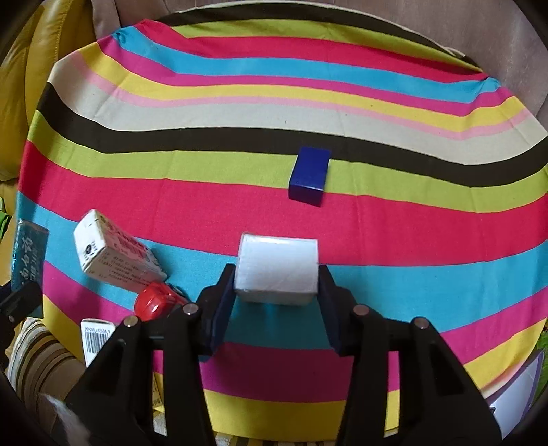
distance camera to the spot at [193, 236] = 16.3cm
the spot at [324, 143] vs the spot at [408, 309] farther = the spot at [324, 143]
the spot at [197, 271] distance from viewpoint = 14.9cm
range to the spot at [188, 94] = 28.4cm
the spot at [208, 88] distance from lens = 29.3cm
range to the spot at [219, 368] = 11.3cm
